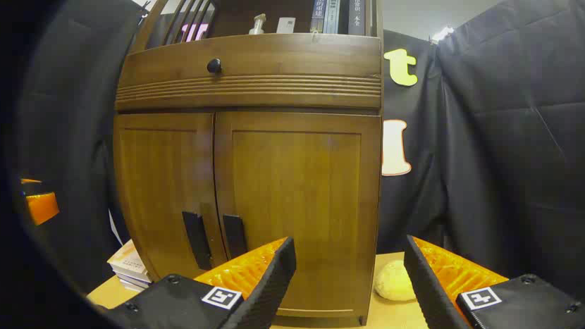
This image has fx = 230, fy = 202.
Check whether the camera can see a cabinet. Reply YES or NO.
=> YES
